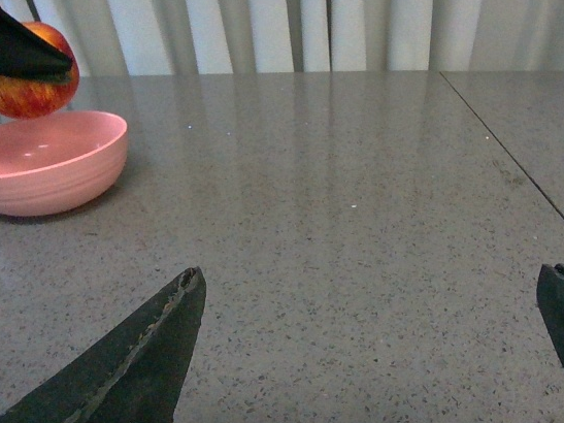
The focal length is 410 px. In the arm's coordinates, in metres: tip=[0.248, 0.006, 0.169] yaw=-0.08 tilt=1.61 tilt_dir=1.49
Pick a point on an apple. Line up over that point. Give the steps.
Apple: at (34, 98)
Going straight down, the gripper lands: below the picture
Offset right in the picture ≈ -0.211 m
Offset up in the picture ≈ 0.197 m
Picture right, in the arm's axes = (cos(yaw), sin(yaw)) = (cos(-0.08), sin(-0.08)) = (0.997, -0.080)
Picture up, in the arm's axes = (-sin(yaw), cos(yaw)) = (0.080, 0.997)
Move = offset right × picture right + offset up × picture up = -0.211 × (0.997, -0.080) + 0.197 × (0.080, 0.997) = (-0.195, 0.213) m
Target = tip + move = (0.248, 0.006) + (-0.195, 0.213) = (0.053, 0.219) m
Distance to move = √((-0.195)² + 0.213²) = 0.289 m
Lined up already (within 0.02 m)? 0.289 ≥ 0.02, so no
